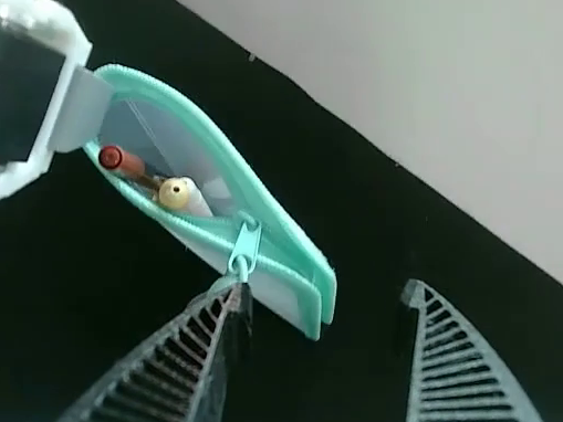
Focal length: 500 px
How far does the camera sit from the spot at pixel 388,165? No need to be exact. 47 cm
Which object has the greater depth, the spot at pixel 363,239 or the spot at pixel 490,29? The spot at pixel 363,239
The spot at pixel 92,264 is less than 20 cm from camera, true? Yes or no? No
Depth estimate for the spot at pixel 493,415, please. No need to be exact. 8 cm
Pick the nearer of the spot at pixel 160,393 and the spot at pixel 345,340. The spot at pixel 160,393
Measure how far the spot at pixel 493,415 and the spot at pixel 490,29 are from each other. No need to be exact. 31 cm
